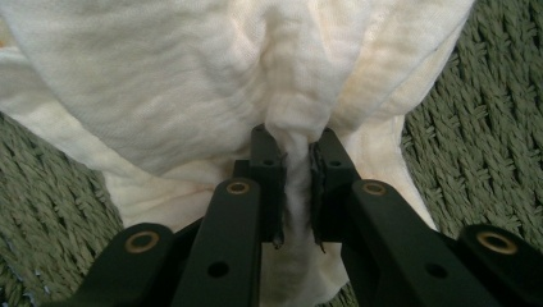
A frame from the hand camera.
Point [482, 164] and point [28, 182]: distance?
A) 9.4 centimeters
B) 18.4 centimeters
C) 71.3 centimeters
D) 36.2 centimeters
B) 18.4 centimeters
Depth of point [521, 40] from the viewer?
A) 10.7 centimeters
B) 5.9 centimeters
C) 19.7 centimeters
D) 36.0 centimeters
A) 10.7 centimeters
Tell me the distance from the viewpoint to point [482, 164].
A) 7.2 centimeters
B) 2.8 centimeters
C) 11.6 centimeters
D) 4.5 centimeters
C) 11.6 centimeters
Point [521, 40] and point [496, 210]: distance?
A) 7.0 centimeters
B) 1.5 centimeters
C) 3.2 centimeters
A) 7.0 centimeters
I'd like the distance from the camera to point [28, 182].
A) 6.2 centimeters
B) 10.8 centimeters
B) 10.8 centimeters
Quick one: depth of point [496, 210]?
A) 24.6 centimeters
B) 104.2 centimeters
C) 11.9 centimeters
D) 50.6 centimeters
C) 11.9 centimeters
Quick sanity check: point [509, 219] more than 20 centimeters out from the camera?
A) No
B) Yes
A) No
